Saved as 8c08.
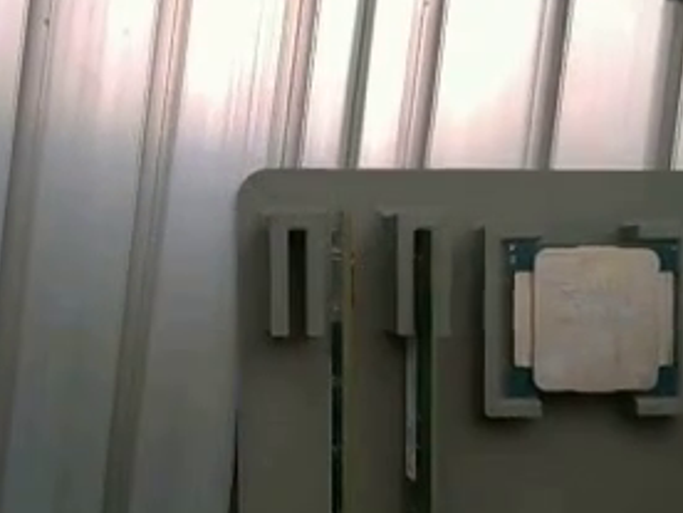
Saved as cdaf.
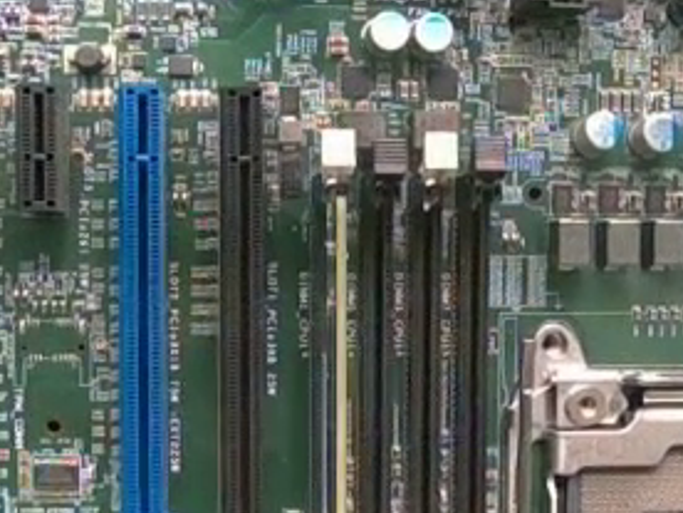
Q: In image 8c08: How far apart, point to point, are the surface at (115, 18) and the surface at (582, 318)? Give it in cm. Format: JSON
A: {"estimate_cm": 16.9}
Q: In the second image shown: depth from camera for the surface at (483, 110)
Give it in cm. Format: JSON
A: {"estimate_cm": 21.1}
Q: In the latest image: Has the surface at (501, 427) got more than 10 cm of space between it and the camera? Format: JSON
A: {"estimate": true}
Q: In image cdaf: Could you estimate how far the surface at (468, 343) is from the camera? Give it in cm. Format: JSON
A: {"estimate_cm": 20.8}
